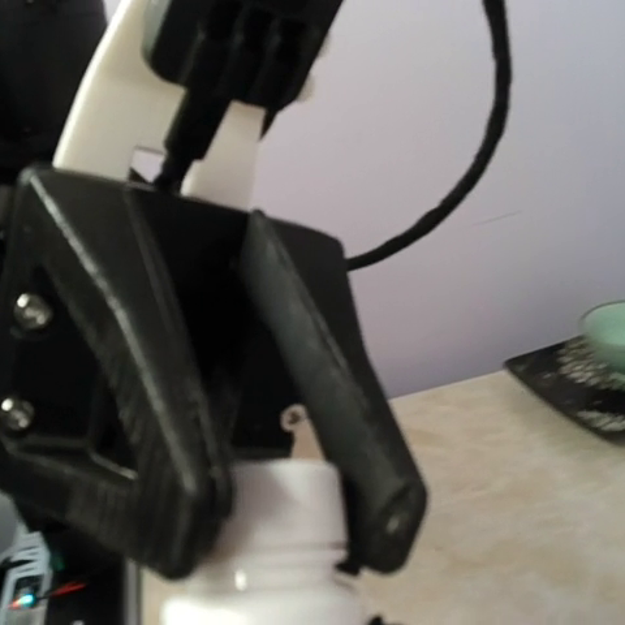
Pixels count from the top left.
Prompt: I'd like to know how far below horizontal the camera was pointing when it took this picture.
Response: approximately 22 deg

